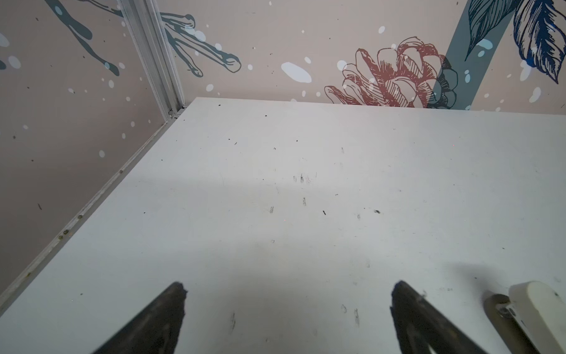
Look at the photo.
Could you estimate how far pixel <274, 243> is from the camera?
Its depth is about 218 mm.

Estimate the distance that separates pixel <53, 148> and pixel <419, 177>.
Roughly 469 mm.

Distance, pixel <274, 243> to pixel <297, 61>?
340 mm or so.

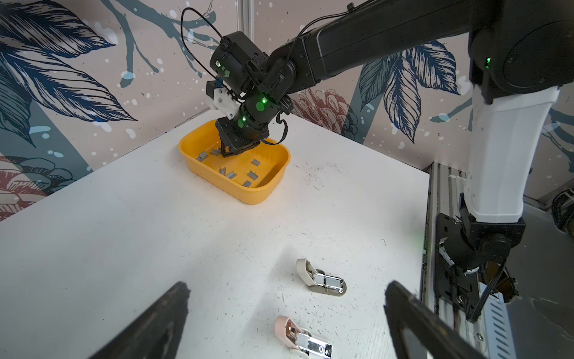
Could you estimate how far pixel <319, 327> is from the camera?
Its depth is about 315 mm.

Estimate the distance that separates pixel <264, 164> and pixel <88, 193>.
Roughly 381 mm.

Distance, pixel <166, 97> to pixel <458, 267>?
798 mm or so.

